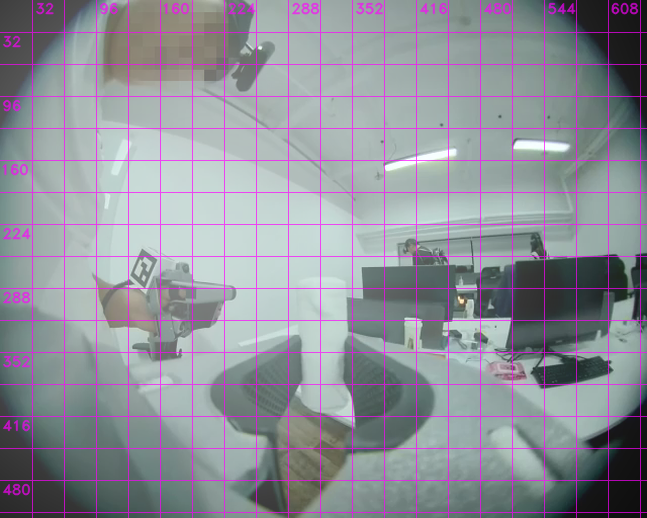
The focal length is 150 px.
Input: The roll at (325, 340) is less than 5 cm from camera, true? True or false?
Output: false
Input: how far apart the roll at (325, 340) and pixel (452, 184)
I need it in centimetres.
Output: 432
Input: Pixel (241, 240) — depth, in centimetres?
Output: 157
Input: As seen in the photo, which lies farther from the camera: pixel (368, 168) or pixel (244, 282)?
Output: pixel (368, 168)
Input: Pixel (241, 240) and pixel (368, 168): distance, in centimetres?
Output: 312
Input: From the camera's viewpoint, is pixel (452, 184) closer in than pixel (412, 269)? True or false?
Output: false
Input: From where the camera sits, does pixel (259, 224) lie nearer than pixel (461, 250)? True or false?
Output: true
